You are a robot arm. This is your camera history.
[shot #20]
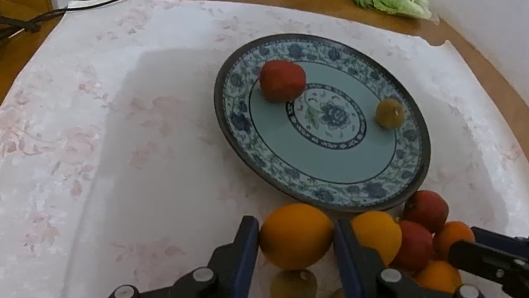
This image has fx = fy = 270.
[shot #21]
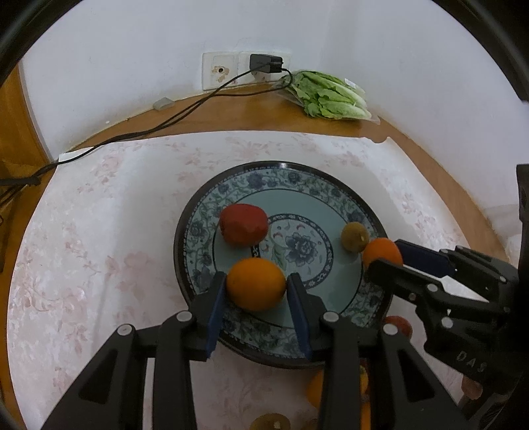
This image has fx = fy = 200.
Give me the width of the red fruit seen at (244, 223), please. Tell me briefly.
Best guess: 3.3 centimetres.

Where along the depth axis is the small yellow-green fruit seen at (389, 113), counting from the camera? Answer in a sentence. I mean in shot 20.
It's about 20.2 centimetres away.

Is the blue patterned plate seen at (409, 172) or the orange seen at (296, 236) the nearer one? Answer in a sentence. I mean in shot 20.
The orange is in front.

